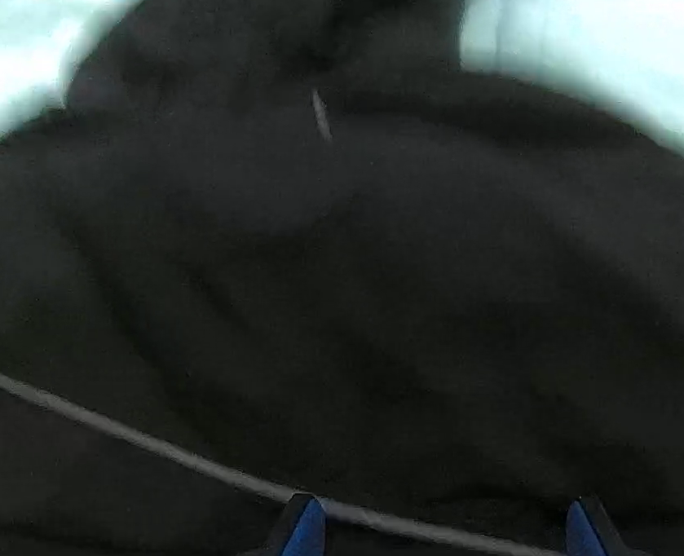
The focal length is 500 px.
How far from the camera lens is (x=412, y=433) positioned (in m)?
0.126

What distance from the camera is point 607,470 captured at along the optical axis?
10.6cm

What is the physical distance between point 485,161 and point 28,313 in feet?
0.552

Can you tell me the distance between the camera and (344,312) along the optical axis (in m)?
0.139

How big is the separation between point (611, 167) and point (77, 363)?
0.186m

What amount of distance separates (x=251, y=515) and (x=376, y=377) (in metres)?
0.052

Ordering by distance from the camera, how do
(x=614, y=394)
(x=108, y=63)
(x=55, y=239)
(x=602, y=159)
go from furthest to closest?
(x=108, y=63), (x=55, y=239), (x=602, y=159), (x=614, y=394)

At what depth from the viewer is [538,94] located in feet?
0.516

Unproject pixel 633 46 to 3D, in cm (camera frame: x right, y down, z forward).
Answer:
(14.1, -13.1, 21.3)

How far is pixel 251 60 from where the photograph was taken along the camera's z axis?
0.678 ft

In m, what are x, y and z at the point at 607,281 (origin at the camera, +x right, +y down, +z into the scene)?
(0.069, -0.001, 0.119)

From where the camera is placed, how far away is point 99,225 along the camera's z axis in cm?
17.4

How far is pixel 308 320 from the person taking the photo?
142 mm

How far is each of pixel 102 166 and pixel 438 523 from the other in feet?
0.585

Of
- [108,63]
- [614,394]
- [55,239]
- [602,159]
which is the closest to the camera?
[614,394]

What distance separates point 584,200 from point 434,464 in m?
0.085

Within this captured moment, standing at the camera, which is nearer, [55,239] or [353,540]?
[353,540]

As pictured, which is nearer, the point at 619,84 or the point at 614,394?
the point at 614,394

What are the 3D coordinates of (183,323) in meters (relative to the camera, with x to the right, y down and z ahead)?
(-0.050, 0.012, 0.151)

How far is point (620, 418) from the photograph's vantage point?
0.355ft

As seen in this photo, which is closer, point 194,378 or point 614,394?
point 614,394

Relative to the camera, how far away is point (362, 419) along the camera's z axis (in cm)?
13.1

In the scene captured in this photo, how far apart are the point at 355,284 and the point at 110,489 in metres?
0.097
